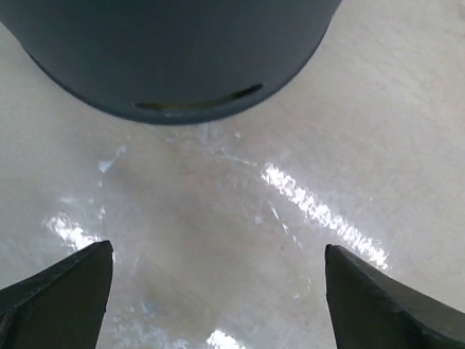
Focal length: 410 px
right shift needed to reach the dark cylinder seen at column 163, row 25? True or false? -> False
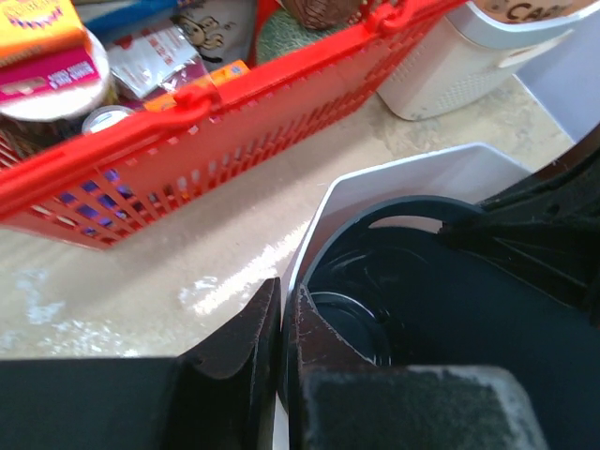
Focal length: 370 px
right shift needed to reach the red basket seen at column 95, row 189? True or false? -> False
